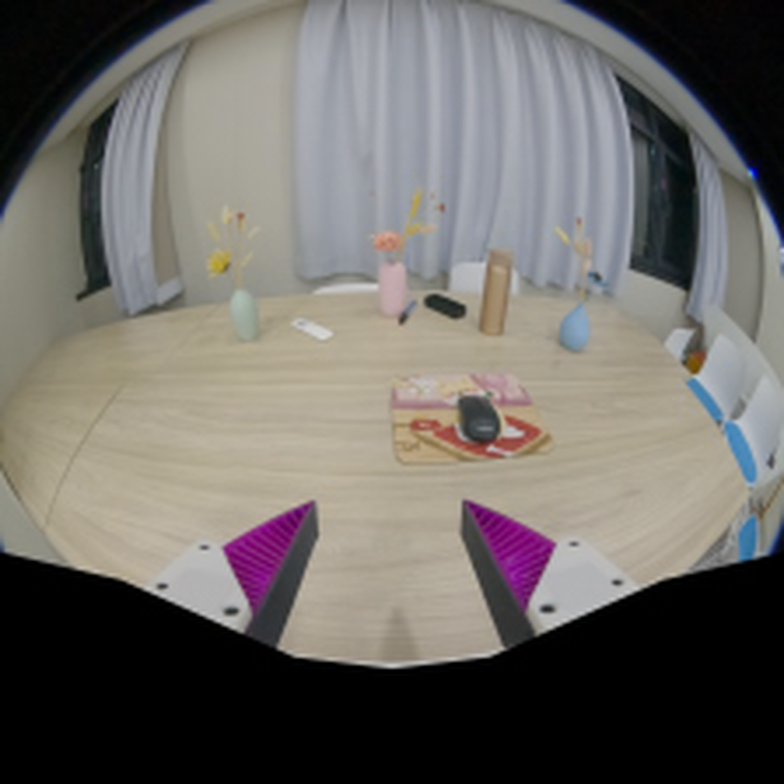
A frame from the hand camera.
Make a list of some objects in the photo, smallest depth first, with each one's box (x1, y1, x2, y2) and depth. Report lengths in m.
1. black computer mouse: [458, 396, 500, 444], 0.452 m
2. colorful mouse pad: [392, 374, 553, 466], 0.475 m
3. artificial flower: [206, 248, 231, 276], 0.567 m
4. brown cylindrical bottle: [480, 248, 514, 336], 0.625 m
5. light green vase: [231, 287, 259, 343], 0.637 m
6. blue vase: [560, 301, 592, 354], 0.645 m
7. artificial flower: [374, 231, 402, 252], 0.652 m
8. pink vase: [378, 259, 406, 315], 0.718 m
9. white chair: [448, 262, 522, 294], 1.257 m

